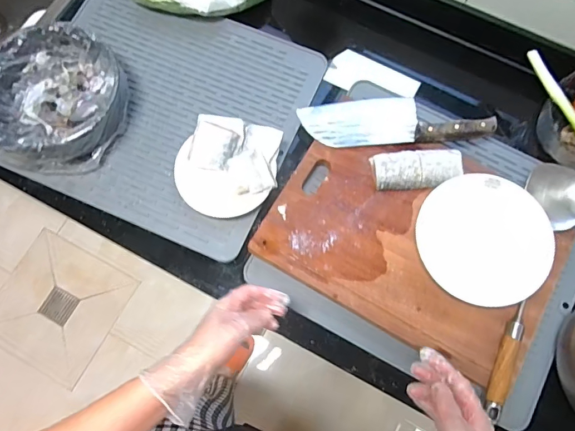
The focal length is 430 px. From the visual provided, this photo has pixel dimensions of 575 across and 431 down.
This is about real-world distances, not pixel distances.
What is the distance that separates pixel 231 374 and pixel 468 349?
832 millimetres

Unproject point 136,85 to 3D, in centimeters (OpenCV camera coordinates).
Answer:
(-25.0, -21.4, 71.6)

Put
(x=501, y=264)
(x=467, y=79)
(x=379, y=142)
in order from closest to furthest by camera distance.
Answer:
(x=501, y=264) < (x=379, y=142) < (x=467, y=79)

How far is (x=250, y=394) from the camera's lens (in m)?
1.236

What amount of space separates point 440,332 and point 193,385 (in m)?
0.343

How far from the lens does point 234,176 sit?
0.638m

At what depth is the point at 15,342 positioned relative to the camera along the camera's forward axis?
52.30 inches

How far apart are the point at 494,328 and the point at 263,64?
21.38 inches

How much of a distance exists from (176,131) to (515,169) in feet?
1.792

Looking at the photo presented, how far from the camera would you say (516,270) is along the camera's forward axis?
57.8cm

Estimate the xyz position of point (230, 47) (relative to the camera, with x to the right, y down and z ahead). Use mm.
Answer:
(-97, -286, 747)

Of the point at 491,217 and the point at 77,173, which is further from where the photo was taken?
the point at 77,173

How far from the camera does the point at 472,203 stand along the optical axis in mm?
609

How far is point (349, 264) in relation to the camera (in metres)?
0.603

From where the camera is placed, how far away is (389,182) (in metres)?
0.634

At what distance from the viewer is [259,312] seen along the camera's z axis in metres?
0.477

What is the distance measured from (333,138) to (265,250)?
20.3 cm

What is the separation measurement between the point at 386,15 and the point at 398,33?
0.132ft

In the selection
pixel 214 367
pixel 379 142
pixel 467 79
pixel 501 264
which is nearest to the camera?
pixel 214 367

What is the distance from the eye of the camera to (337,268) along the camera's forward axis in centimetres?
60.2

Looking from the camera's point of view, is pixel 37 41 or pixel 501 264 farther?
pixel 37 41

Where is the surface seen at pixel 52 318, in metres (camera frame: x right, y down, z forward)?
(-0.757, 0.332, 1.352)

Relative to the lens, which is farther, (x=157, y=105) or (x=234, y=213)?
(x=157, y=105)
